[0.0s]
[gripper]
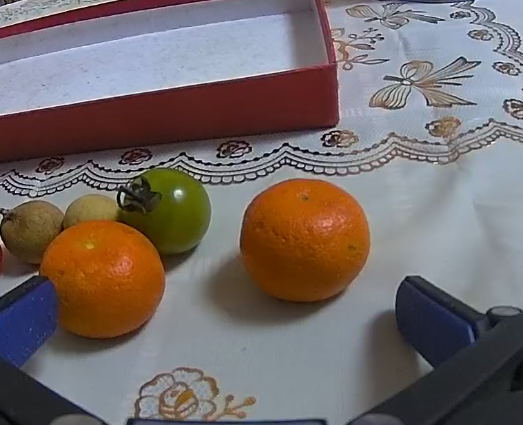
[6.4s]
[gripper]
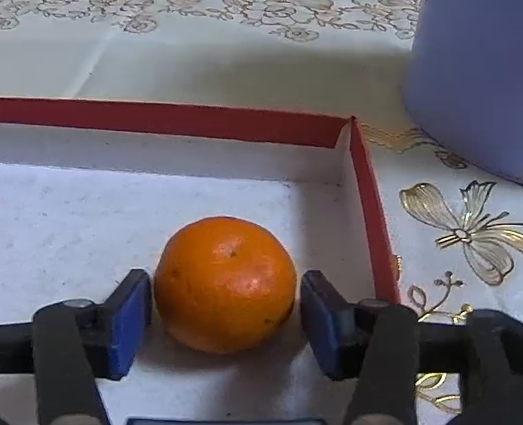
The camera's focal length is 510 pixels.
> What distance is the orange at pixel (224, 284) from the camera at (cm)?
14.3 centimetres
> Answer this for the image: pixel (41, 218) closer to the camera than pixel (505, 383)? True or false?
false
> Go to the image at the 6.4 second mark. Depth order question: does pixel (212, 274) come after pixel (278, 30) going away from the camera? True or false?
false
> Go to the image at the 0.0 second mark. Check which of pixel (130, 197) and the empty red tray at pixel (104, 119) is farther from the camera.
the empty red tray at pixel (104, 119)
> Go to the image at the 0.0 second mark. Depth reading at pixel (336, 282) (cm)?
16.3 centimetres
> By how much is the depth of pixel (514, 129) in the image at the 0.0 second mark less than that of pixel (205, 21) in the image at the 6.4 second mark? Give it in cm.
14.4 centimetres
